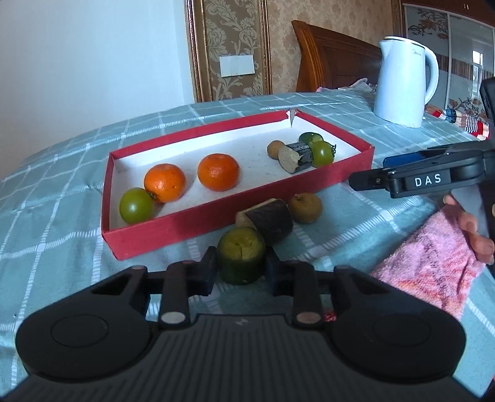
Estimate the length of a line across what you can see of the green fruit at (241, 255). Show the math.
True size ≈ 3.9 cm
Edge pixels: (241, 226), (241, 284)
Apparent size = 284 - 226 = 58 px
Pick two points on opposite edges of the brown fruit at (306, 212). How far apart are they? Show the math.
True size ≈ 2.7 cm
Edge pixels: (303, 193), (308, 224)
Apparent size = sqrt((308 - 303)^2 + (224 - 193)^2) = 31 px
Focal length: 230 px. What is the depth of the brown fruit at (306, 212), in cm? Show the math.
Distance from the camera = focal length * true size / apparent size = 230 * 2.7 / 31 = 20.0 cm
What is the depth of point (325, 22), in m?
1.091
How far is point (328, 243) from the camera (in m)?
0.177
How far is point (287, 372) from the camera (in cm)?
4.0
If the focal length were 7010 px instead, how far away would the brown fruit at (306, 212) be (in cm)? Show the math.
Distance from the camera = focal length * true size / apparent size = 7010 * 2.7 / 31 = 610.5 cm
